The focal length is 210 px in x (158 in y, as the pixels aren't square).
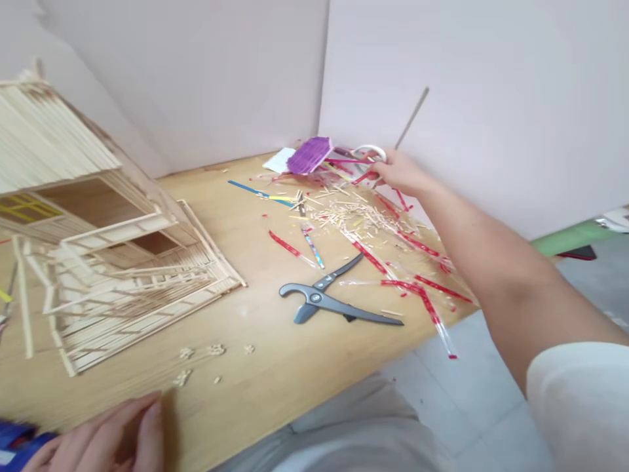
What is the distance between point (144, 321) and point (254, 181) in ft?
1.333

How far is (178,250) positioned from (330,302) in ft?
0.965

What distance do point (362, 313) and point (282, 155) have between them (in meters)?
0.535

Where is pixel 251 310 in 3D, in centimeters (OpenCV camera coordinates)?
(-9.6, 15.3, 32.1)

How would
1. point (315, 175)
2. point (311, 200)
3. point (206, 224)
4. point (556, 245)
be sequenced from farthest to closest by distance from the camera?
point (315, 175)
point (311, 200)
point (206, 224)
point (556, 245)

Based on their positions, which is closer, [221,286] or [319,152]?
[221,286]

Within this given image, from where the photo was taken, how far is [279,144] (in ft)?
1.932

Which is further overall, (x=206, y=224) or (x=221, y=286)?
(x=206, y=224)

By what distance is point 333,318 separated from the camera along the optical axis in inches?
12.20

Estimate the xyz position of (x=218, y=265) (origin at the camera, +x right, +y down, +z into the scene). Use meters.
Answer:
(-0.165, 0.068, 0.361)

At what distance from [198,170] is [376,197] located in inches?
17.52

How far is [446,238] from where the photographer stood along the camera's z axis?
11.24 inches

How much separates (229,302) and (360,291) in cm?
21.2

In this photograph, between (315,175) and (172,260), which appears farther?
(315,175)

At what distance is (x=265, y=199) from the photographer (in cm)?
46.4

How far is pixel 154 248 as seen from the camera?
383 millimetres

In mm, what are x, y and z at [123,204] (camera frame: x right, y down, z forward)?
(-281, -62, 311)

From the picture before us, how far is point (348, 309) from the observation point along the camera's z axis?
0.310 m

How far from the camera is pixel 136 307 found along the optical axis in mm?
284

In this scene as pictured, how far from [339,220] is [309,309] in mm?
233

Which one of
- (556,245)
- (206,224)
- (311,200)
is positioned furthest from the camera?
(311,200)

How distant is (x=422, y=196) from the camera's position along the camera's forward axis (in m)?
0.301

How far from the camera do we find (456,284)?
355 millimetres
